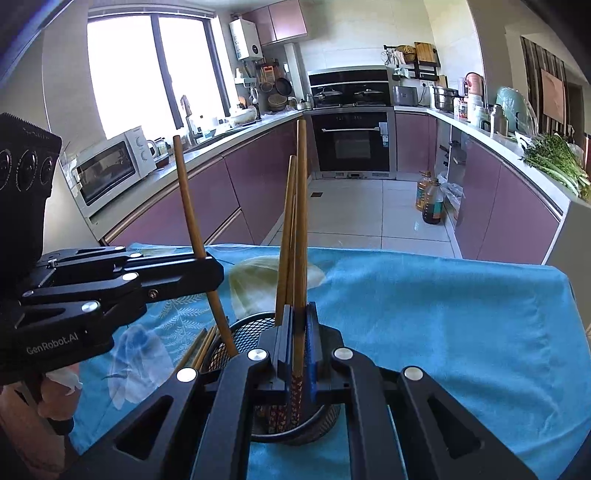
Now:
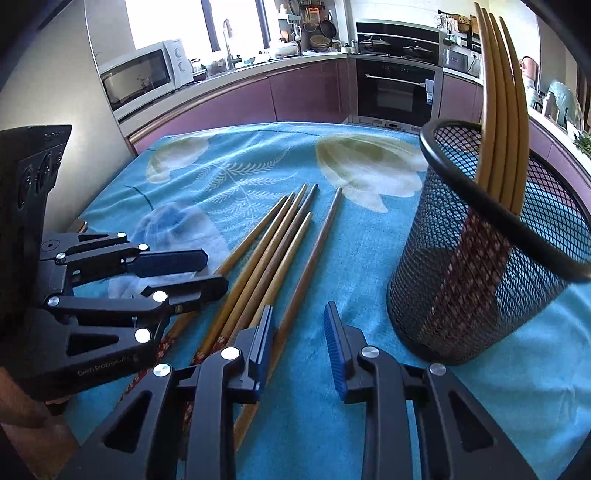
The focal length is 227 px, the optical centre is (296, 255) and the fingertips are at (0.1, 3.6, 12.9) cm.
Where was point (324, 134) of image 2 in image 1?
[236, 262]
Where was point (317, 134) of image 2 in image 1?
[231, 263]
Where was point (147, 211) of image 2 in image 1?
[124, 328]
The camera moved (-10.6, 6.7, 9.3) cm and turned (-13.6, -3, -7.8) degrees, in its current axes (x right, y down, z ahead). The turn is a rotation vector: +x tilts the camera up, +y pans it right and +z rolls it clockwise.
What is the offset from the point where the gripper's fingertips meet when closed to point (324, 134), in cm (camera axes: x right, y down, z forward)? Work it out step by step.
In image 1: (236, 262)
Lens distortion: too large to triangulate
Depth by eye ~ 25.5 cm
Right of the camera ~ 3.5 cm
Down from the camera ~ -15.3 cm
Offset = (right, down, depth) - fingertips = (3.5, -15.3, 25.5) - (0.1, 3.6, 12.9) = (3.4, -18.9, 12.6) cm
Between the fingers? no
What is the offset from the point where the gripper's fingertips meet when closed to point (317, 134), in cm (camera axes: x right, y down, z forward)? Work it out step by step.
In image 1: (231, 263)
Lens distortion: too large to triangulate
Depth by eye ~ 25.8 cm
Right of the camera ~ 2.6 cm
Down from the camera ~ -15.3 cm
Offset = (right, down, depth) - fingertips = (2.6, -15.3, 25.8) - (0.1, 3.6, 12.9) = (2.5, -18.9, 12.9) cm
Between the fingers? no
